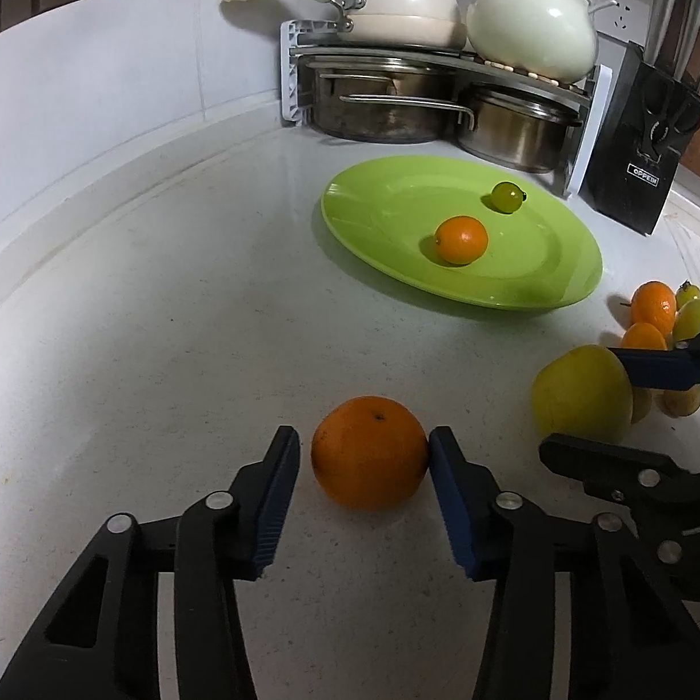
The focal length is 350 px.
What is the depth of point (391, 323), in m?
0.192
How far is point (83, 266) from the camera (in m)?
0.223
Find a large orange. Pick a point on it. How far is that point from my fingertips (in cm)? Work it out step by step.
Where the fingertips would meet: pixel (363, 436), depth ≈ 13.1 cm
Large orange: pixel (370, 451), depth ≈ 10.8 cm
Ahead = object depth - fingertip depth = 10.8 - 13.1 = -2.3 cm
Right of the fingertips ≈ 0.2 cm
Down from the fingertips ≈ -0.1 cm
Straight-line distance = sqrt(ahead^2 + right^2 + down^2) = sqrt((-2.3)^2 + 0.2^2 + (-0.1)^2) = 2.3 cm
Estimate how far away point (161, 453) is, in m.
0.135
